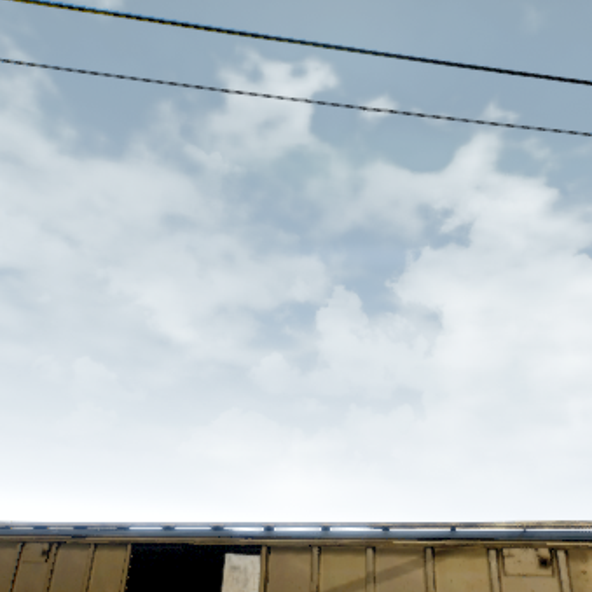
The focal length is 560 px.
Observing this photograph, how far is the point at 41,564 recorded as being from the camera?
10256 millimetres

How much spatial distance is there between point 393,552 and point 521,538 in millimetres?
1779

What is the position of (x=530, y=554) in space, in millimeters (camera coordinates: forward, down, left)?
(7226, 3461, -3123)

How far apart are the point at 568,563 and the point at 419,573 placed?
1.95 meters

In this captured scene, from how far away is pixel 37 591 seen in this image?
10033 millimetres

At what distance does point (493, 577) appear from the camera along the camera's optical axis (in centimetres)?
727

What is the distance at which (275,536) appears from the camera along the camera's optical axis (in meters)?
8.70

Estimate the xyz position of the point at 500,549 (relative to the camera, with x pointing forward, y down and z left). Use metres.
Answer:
(7.43, 3.48, -2.80)

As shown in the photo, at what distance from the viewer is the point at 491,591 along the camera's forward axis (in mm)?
7252

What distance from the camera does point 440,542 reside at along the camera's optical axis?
7.70 meters

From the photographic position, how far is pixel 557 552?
23.3ft

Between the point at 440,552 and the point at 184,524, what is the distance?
537 cm

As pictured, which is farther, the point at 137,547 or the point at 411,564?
the point at 137,547

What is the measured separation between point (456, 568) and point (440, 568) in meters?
0.22

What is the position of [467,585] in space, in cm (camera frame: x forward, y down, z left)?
(739, 396, -234)

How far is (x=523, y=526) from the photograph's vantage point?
340 inches

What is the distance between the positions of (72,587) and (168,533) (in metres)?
1.82

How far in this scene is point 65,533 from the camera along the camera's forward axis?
426 inches

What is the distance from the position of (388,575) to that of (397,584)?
164 millimetres
